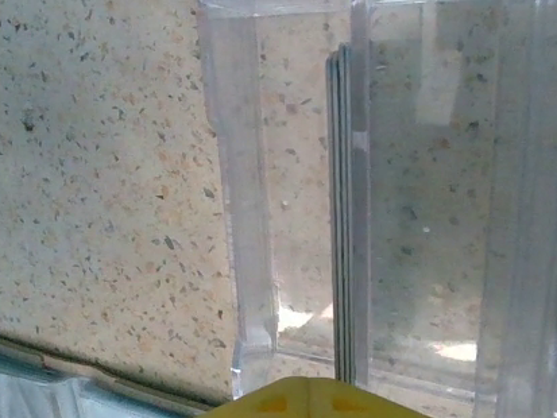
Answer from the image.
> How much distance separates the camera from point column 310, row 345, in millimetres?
approx. 165 mm
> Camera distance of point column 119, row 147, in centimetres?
approx. 17.9 cm
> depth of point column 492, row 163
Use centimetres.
approx. 12.2 cm
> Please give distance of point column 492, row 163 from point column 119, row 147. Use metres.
approx. 0.119 m
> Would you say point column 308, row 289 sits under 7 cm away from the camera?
nope
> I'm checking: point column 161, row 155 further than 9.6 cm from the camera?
yep
